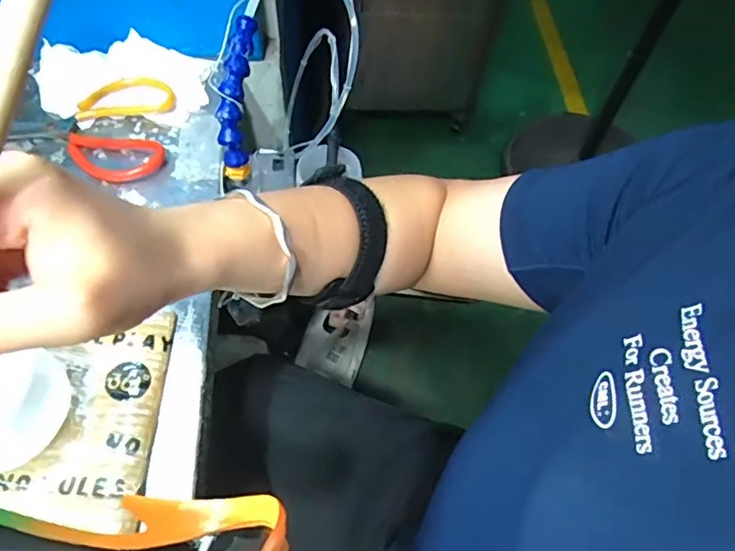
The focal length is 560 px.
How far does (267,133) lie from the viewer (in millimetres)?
766

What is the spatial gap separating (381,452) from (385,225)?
250mm

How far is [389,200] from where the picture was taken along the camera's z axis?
1.063 ft

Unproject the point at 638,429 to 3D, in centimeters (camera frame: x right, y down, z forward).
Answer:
(8.7, 4.9, 18.0)

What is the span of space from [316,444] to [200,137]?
13.20 inches

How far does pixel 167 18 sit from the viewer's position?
0.617m

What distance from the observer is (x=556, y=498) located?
0.188 metres

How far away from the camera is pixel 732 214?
0.190m

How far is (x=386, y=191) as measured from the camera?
0.326m

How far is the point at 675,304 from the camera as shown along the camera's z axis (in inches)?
7.35

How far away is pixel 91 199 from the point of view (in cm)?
19.4

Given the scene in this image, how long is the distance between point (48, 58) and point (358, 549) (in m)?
0.610

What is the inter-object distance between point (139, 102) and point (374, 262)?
0.411 meters

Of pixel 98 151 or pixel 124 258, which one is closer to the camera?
pixel 124 258

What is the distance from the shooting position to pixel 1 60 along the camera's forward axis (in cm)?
15.0

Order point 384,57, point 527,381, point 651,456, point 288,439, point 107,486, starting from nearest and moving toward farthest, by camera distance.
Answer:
point 651,456
point 527,381
point 107,486
point 288,439
point 384,57

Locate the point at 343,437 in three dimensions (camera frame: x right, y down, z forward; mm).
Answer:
(-22, 147, 504)

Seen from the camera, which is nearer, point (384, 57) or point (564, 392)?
point (564, 392)

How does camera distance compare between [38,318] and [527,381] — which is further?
[527,381]

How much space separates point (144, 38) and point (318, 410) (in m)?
0.461

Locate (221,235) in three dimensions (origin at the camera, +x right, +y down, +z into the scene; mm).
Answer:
(-63, -17, 242)

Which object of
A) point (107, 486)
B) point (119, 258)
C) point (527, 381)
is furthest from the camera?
point (107, 486)

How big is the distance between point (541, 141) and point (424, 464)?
4.933 feet
